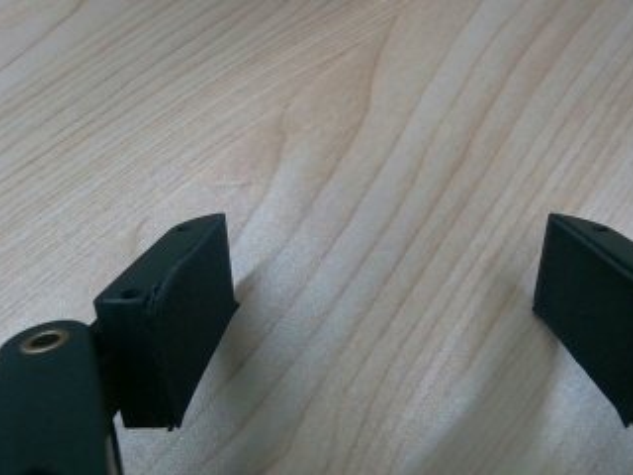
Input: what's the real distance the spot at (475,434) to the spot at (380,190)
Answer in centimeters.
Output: approximately 6.4 cm
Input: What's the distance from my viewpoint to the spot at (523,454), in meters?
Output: approximately 0.087 m
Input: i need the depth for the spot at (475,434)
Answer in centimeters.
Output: approximately 8.9 cm
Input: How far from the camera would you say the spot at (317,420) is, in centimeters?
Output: approximately 9.3 cm
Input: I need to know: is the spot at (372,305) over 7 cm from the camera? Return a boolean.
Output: true
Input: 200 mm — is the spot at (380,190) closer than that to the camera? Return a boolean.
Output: true
